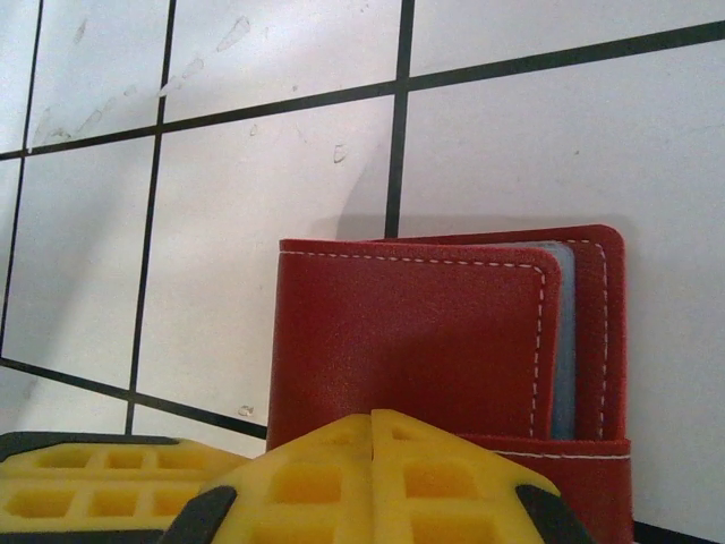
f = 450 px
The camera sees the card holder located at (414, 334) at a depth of 9.0 centimetres.
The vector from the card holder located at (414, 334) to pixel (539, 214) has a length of 3.9 centimetres.
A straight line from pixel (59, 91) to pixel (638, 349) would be 23.6 centimetres long.
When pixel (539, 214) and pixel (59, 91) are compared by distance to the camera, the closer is pixel (539, 214).
